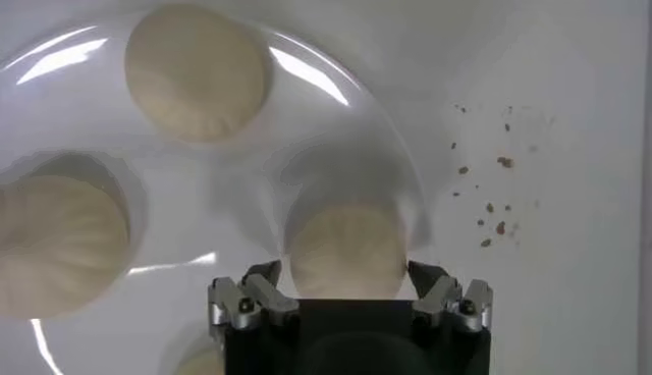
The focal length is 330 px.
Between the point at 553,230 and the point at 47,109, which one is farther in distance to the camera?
the point at 553,230

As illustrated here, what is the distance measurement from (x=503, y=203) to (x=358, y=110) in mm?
149

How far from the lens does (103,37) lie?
0.645 feet

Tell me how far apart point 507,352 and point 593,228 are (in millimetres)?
134

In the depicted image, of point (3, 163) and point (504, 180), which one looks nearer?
point (3, 163)

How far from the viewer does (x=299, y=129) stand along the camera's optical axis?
0.23m

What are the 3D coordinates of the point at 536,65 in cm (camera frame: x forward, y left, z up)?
(28.5, -17.8, 10.6)

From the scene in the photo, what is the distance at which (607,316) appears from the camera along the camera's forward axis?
29.7 centimetres

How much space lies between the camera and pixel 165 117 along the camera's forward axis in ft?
0.70

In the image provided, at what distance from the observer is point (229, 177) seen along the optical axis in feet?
0.75

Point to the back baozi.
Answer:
[346,250]

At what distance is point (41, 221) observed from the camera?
0.637 ft

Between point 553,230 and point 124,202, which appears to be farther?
point 553,230

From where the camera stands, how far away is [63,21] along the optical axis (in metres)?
0.21

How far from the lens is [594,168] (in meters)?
0.29

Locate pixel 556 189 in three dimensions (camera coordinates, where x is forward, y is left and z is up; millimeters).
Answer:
(287, -197, 0)

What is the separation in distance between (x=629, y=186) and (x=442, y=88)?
20.3cm

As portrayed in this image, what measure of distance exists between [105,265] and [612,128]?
0.42 meters
